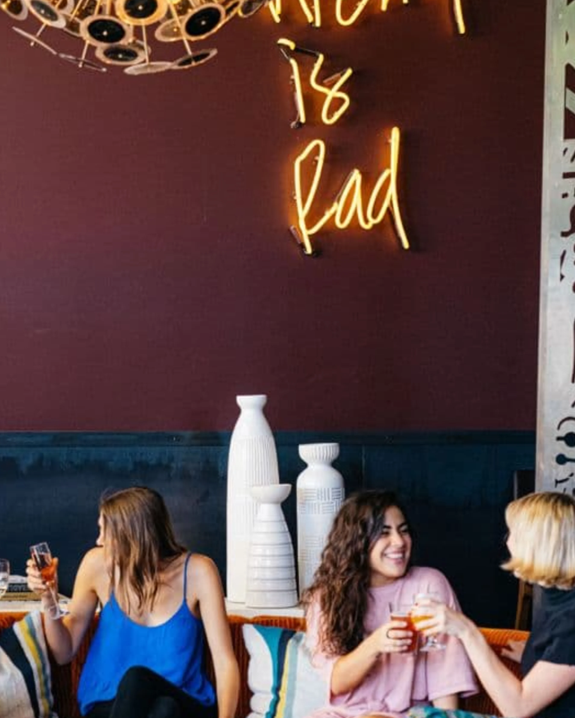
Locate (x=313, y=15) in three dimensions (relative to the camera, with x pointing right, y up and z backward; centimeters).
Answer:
(12, 156, -743)

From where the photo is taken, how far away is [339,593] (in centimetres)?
539

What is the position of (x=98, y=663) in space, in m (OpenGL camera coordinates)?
(-0.66, -1.07, -5.76)

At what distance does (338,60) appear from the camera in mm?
7473

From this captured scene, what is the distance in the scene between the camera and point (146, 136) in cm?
742

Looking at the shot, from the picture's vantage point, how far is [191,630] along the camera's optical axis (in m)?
5.71

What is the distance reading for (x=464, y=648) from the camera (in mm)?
5257

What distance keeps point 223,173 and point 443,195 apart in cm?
101

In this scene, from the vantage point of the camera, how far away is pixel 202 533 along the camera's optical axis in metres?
7.43

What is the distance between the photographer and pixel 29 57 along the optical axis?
7.38 m

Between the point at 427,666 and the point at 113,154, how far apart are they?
309cm

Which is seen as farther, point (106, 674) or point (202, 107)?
point (202, 107)

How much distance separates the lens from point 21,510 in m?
7.31

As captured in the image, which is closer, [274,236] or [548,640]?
[548,640]

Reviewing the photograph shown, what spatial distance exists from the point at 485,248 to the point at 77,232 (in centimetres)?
186

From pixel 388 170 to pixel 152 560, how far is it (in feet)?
8.29

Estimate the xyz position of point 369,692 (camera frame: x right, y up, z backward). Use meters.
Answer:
(0.26, -1.08, -5.33)

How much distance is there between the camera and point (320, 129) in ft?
24.6

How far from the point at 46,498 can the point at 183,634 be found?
1.80 m

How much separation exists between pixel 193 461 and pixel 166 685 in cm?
191
